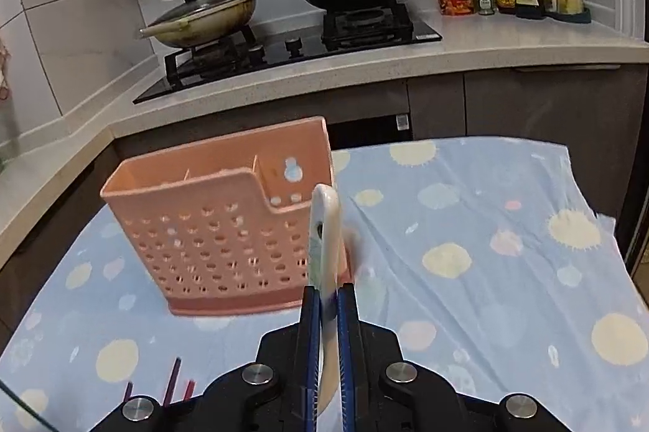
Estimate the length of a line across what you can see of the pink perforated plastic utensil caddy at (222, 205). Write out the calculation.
Physical span ≈ 15.7 cm
Endpoints: (208, 139), (245, 313)
Apparent span = √((245 − 208)² + (313 − 139)²) = 178 px
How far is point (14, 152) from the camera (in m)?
0.82
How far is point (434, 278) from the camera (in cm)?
33.0
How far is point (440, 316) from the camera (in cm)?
29.5
